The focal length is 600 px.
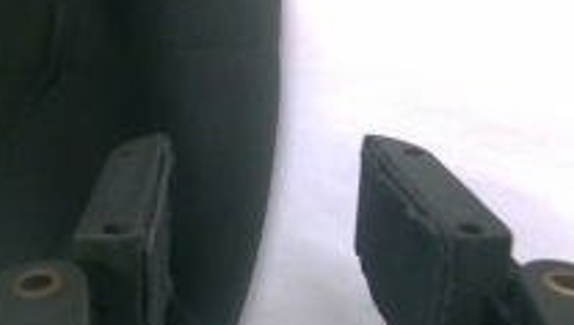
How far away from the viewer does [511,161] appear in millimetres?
146

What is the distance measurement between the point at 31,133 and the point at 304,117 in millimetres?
65

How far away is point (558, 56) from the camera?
16.3cm

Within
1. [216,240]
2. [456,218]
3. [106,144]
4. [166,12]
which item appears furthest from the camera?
[166,12]

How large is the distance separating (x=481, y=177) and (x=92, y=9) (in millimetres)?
109

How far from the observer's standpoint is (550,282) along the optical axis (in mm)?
73

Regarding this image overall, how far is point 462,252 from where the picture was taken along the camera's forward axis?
7.4 centimetres

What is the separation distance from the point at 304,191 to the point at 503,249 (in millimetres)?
60

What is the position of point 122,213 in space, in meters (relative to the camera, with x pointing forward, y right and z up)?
(0.074, -0.021, -0.006)

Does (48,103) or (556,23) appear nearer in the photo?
(48,103)

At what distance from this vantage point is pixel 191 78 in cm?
14.5

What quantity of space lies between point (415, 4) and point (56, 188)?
108 mm

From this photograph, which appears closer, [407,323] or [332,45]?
[407,323]

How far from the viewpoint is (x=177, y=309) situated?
0.344ft

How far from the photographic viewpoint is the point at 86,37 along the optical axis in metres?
0.16

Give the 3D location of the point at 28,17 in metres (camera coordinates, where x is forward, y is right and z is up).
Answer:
(0.157, -0.071, 0.040)

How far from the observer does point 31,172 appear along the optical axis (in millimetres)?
129

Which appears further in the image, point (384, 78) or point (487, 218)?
point (384, 78)

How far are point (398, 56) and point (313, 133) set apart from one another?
0.04 m

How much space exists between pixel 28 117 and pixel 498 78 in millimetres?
117

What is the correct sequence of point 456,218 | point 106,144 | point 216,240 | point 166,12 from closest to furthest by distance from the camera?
point 456,218
point 216,240
point 106,144
point 166,12

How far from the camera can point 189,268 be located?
0.365 ft

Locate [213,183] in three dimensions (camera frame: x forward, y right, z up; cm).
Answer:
(12.4, -1.5, -0.4)
